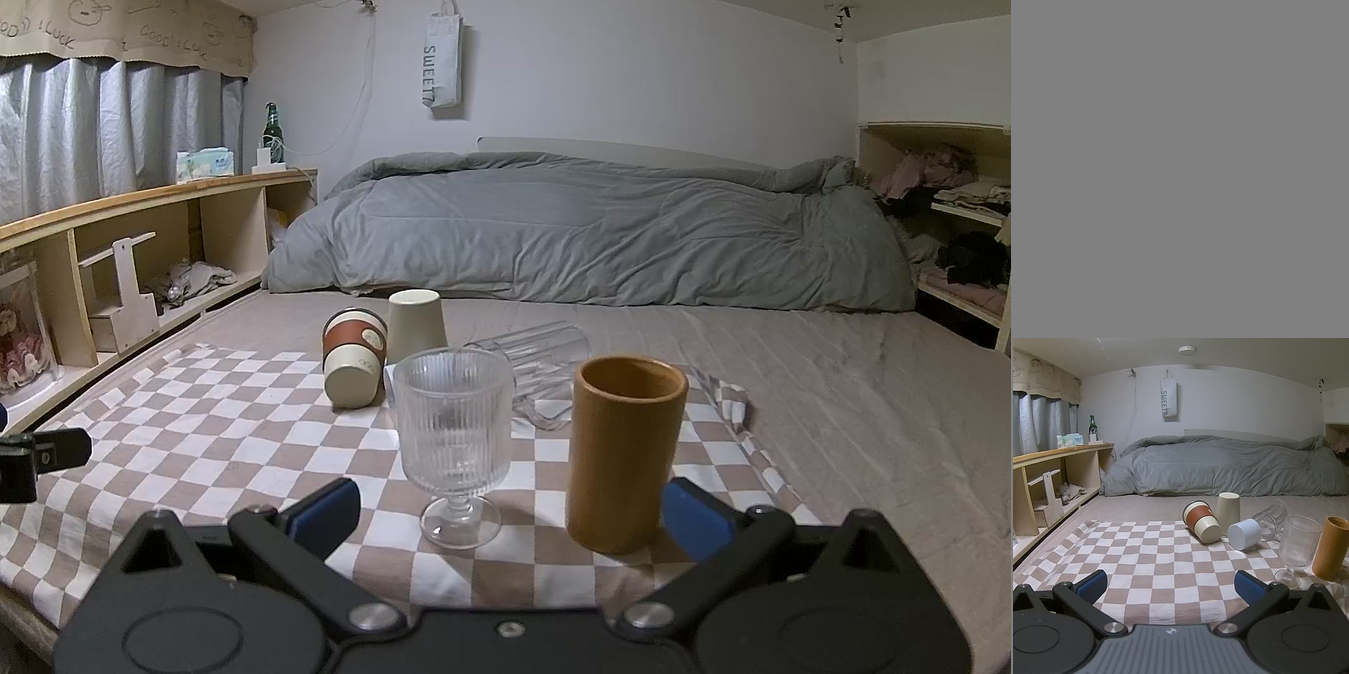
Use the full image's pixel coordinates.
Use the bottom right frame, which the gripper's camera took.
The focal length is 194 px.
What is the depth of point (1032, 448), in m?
0.812
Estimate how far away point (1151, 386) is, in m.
1.195
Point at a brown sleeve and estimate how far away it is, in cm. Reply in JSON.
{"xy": [1199, 512], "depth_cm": 48.0}
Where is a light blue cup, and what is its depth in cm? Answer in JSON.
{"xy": [1244, 534], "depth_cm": 39.9}
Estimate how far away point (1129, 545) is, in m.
0.469
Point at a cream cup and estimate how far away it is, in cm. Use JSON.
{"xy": [1228, 509], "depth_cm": 47.4}
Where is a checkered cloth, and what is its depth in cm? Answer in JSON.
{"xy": [1145, 560], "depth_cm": 41.1}
